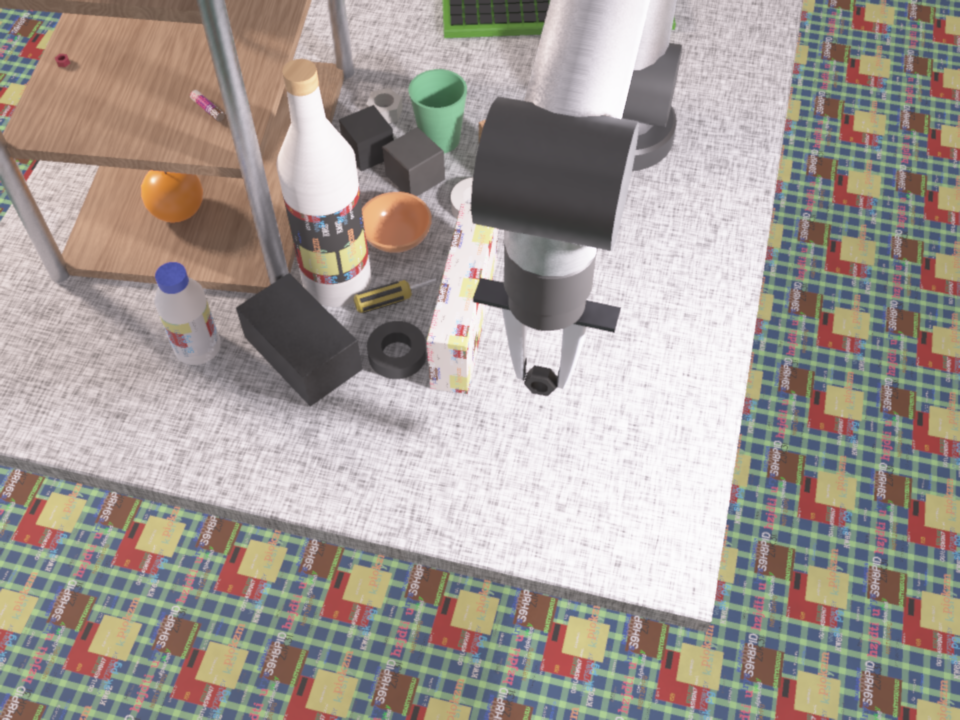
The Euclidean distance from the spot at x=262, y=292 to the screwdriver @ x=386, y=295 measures 0.13 metres.
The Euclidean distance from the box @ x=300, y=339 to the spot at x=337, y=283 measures 0.09 metres.
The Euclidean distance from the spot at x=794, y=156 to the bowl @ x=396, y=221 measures 1.55 metres.
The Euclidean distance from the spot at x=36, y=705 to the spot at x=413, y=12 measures 1.29 metres.
